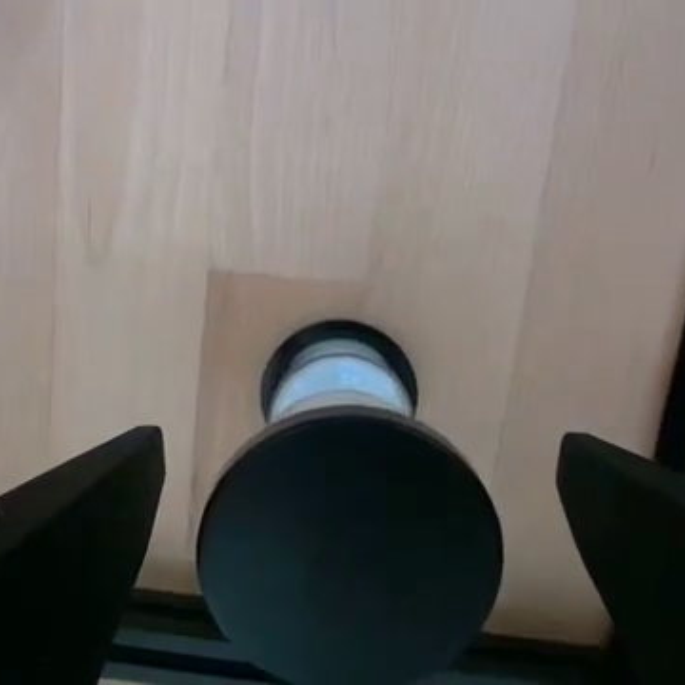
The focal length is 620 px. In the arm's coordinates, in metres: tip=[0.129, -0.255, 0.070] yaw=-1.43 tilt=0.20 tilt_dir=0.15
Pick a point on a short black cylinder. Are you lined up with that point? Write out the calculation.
Short black cylinder: at (349, 543)
Spot straight below the gripper: (357, 455)
Error right in the picture ≈ -0.003 m
Error up in the picture ≈ -0.006 m
Picture right, in the arm's axes = (cos(yaw), sin(yaw)) = (cos(-1.43), sin(-1.43)) = (0.140, -0.990)
Picture up, in the arm's axes = (-sin(yaw), cos(yaw)) = (0.990, 0.140)
Move = error right × picture right + error up × picture up = -0.003 × (0.140, -0.990) + (-0.006) × (0.990, 0.140) = (-0.006, 0.002) m
New position = tip + move = (0.129, -0.255) + (-0.006, 0.002) = (0.123, -0.253) m
Distance to move = √((-0.006)² + 0.002²) = 0.006 m
Lined up (within 0.02 m)? 0.006 < 0.02, so yes
